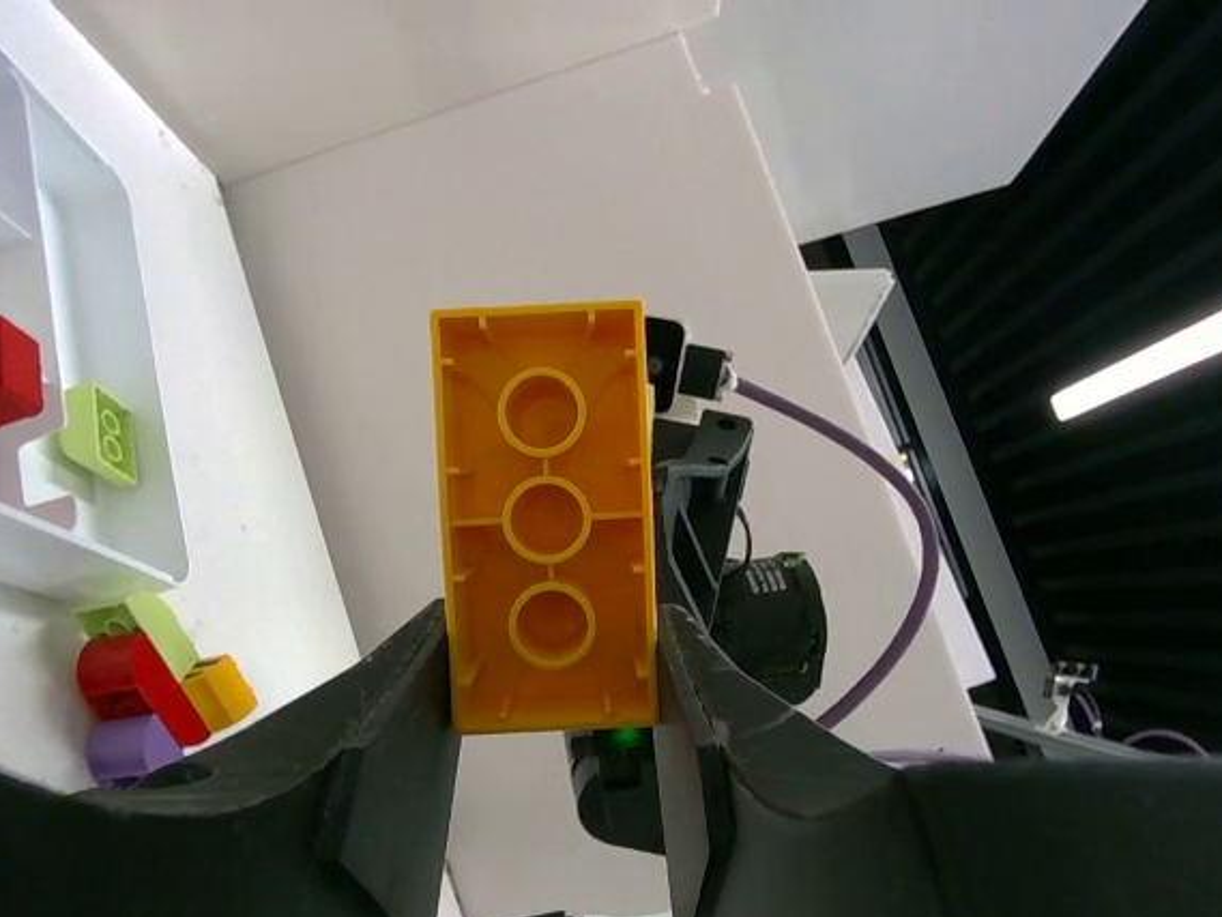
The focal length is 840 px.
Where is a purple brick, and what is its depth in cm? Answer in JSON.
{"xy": [129, 750], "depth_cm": 36.1}
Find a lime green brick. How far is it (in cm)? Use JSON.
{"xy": [95, 439], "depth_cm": 40.9}
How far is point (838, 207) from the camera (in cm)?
137.3
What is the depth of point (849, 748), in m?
0.08
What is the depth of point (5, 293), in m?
0.38
